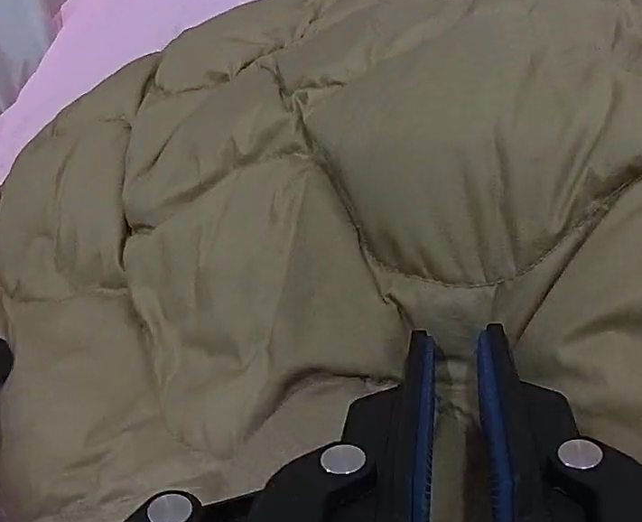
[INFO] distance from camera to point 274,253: 16.6 cm.
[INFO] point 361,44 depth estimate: 19.0 cm.
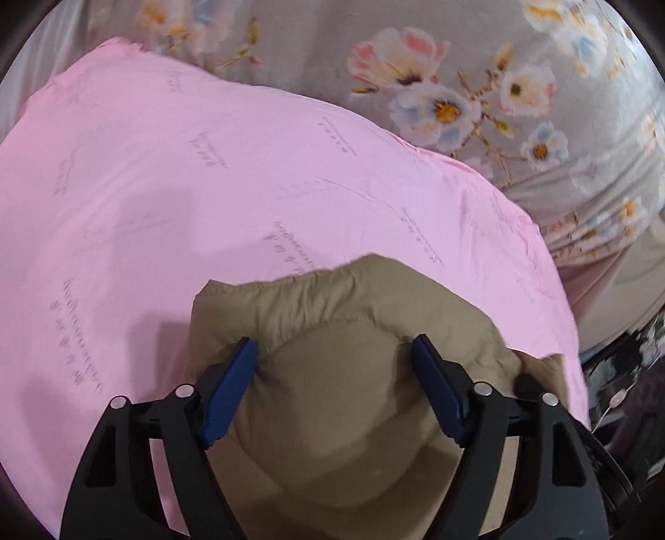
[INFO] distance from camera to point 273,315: 12.6 cm.
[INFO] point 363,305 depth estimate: 13.3 cm.
